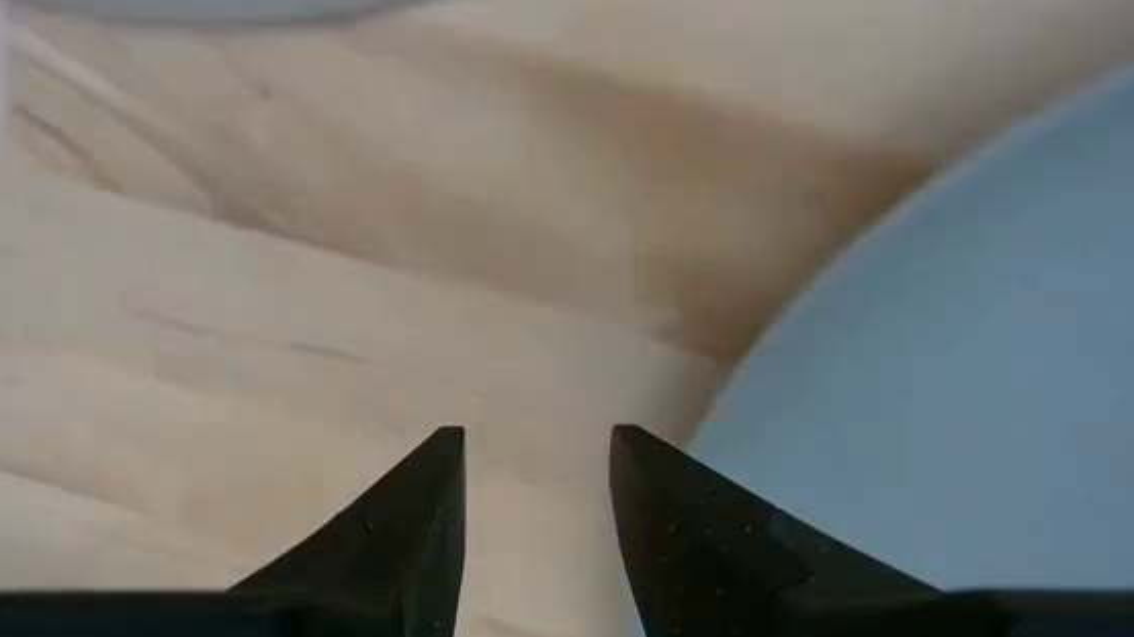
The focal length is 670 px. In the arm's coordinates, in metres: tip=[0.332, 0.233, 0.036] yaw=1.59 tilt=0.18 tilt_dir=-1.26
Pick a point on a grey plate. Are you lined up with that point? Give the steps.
Grey plate: pixel (979, 353)
Spot straight below the gripper: (567, 345)
Gap right in the image ≈ 0.082 m
Gap up in the image ≈ 0.005 m
Image right, in the arm's axes = (cos(yaw), sin(yaw)) = (cos(1.59), sin(1.59)) = (-0.019, 1.000)
Image up, in the arm's axes = (-sin(yaw), cos(yaw)) = (-1.000, -0.019)
Move = gap right × image right + gap up × image up = 0.082 × (-0.019, 1.000) + 0.005 × (-1.000, -0.019) = (-0.007, 0.082) m
Goal = tip + move = (0.332, 0.233) + (-0.007, 0.082) = (0.325, 0.315) m
Length of the move = √((-0.007)² + 0.082²) = 0.082 m
Lined up (within 0.02 m)? 0.082 ≥ 0.02, so no
